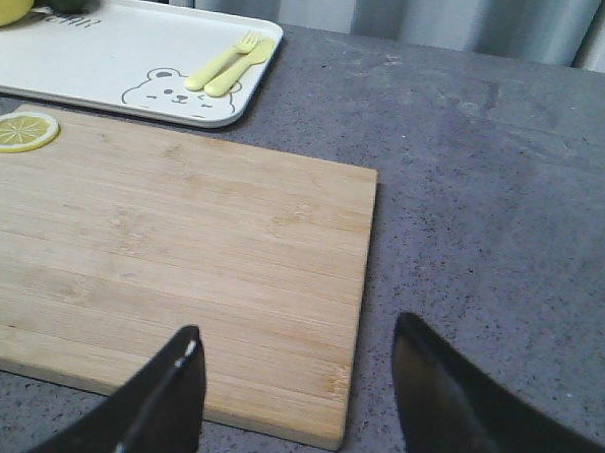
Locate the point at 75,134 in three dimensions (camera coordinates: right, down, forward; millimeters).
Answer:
(-193, -78, 424)

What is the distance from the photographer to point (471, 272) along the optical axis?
1.220 feet

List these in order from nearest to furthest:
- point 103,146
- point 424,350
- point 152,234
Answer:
1. point 424,350
2. point 152,234
3. point 103,146

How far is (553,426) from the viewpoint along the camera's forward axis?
2.79 inches

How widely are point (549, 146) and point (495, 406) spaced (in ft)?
1.660

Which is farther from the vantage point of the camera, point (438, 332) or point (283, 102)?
point (283, 102)

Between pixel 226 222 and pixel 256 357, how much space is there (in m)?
0.113

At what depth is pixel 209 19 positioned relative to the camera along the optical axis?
2.179 ft

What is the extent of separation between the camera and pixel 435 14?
68.6 centimetres

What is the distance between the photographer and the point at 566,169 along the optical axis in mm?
490

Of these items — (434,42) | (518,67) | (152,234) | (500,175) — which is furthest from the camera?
(434,42)

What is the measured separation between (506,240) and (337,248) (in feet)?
0.480

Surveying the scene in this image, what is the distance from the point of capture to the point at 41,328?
11.20 inches

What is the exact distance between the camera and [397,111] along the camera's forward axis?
1.785 feet

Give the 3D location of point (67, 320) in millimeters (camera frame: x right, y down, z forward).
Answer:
(-136, 54, 289)

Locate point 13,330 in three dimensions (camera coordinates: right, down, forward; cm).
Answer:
(-16.3, 5.9, 28.2)

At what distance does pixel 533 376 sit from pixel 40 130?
414 mm

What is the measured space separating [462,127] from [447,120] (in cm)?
1.8

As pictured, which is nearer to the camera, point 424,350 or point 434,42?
point 424,350

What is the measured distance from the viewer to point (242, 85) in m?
0.541

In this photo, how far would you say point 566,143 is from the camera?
52.6cm

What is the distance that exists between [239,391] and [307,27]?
1.843 feet

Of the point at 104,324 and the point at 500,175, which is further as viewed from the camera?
the point at 500,175
